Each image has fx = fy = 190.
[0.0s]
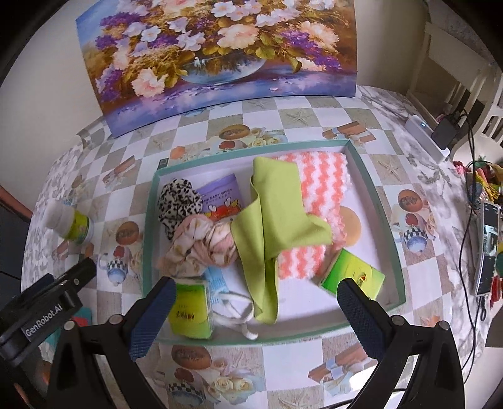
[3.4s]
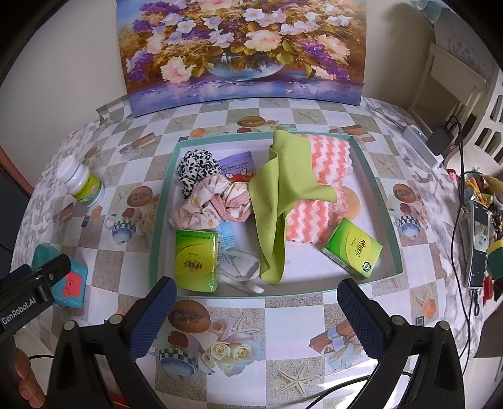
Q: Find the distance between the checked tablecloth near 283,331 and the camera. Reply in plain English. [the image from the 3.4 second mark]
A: The camera sees the checked tablecloth near 283,331 at a depth of 7.3in.
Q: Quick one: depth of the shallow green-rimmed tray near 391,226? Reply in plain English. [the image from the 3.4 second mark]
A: The shallow green-rimmed tray near 391,226 lies at roughly 7.9in from the camera.
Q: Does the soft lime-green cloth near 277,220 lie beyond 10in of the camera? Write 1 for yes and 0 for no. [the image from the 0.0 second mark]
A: 0
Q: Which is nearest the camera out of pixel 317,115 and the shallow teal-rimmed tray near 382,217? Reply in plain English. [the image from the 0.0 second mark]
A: When pixel 317,115 and the shallow teal-rimmed tray near 382,217 are compared by distance to the camera, the closer is the shallow teal-rimmed tray near 382,217.
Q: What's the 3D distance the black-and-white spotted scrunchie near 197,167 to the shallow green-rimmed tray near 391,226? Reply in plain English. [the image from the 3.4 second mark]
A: The Euclidean distance from the black-and-white spotted scrunchie near 197,167 to the shallow green-rimmed tray near 391,226 measures 10.3in.
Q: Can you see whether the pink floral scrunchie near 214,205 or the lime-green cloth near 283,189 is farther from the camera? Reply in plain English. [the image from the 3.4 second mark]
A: Between the pink floral scrunchie near 214,205 and the lime-green cloth near 283,189, the greater distance from the camera belongs to the pink floral scrunchie.
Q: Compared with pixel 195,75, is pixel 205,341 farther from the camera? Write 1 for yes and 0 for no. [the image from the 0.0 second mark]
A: 0
